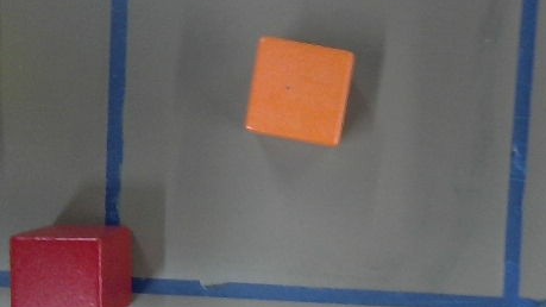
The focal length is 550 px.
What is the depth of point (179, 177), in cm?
33.3
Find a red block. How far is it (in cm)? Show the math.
Pixel: (70, 270)
Endpoints: (11, 277), (131, 277)
Size in the image = 131 - 11 = 120 px
Actual size ~ 6.4 cm
Depth = focal length * actual size / size in the image = 550 * 6.4 / 120 = 29.3 cm
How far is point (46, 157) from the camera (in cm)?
33.1
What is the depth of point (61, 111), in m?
0.33
